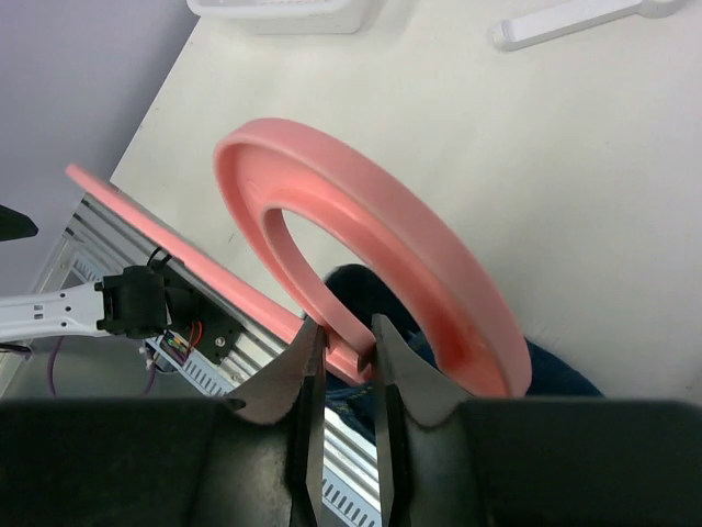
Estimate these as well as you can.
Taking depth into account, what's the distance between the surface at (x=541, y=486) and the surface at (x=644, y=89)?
About 23.6 inches apart.
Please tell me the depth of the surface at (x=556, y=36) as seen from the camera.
20.6 inches or so.
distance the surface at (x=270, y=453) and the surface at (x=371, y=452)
~20.9 inches
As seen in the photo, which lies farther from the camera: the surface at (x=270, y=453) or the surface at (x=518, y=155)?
That's the surface at (x=518, y=155).
